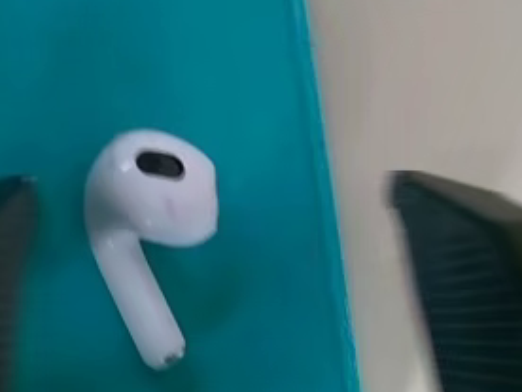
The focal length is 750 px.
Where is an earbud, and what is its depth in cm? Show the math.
Pixel: (148, 190)
Edges: (151, 131), (151, 366)
Apparent span = 366 − 131 = 235 px
True span ≈ 3.7 cm
Depth = focal length × true span / apparent span = 750 × 3.7 / 235 = 11.8 cm
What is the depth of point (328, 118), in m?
0.129
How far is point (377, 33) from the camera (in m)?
0.132
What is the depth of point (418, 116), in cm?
13.2
